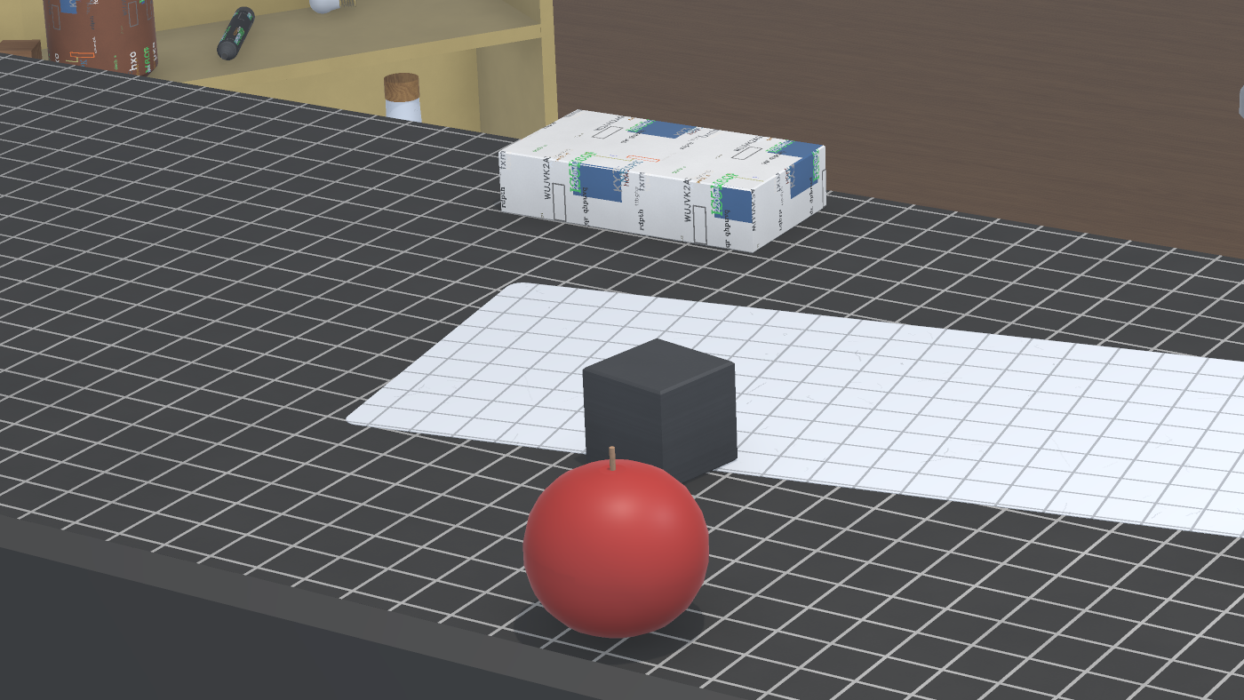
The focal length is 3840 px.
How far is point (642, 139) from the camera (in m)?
2.178
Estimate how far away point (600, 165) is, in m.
2.136
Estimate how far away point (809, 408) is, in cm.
188.9
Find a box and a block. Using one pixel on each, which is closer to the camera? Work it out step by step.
Box: at (664, 179), depth ≈ 211.5 cm
Block: at (662, 409), depth ≈ 178.2 cm
Depths: 178.2 < 211.5
Closer to the camera: block
